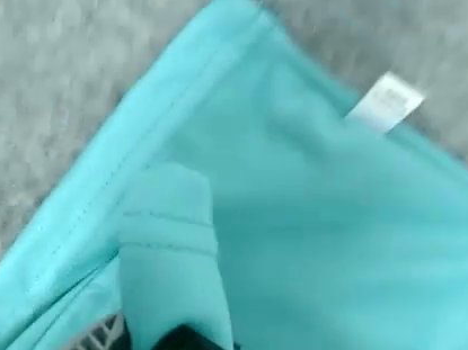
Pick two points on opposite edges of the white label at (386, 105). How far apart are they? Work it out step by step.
True size ≈ 1.4 cm
Opposite edges: (368, 90), (403, 120)
Apparent size = √((403 − 368)² + (120 − 90)²) = 46 px
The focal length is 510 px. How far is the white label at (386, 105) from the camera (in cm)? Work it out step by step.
Depth = focal length × true size / apparent size = 510 × 1.4 / 46 = 15.5 cm
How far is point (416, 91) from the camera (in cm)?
15.4
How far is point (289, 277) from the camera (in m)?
0.154
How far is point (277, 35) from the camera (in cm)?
14.6
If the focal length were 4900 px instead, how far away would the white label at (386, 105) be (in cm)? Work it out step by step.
Depth = focal length × true size / apparent size = 4900 × 1.4 / 46 = 149.1 cm
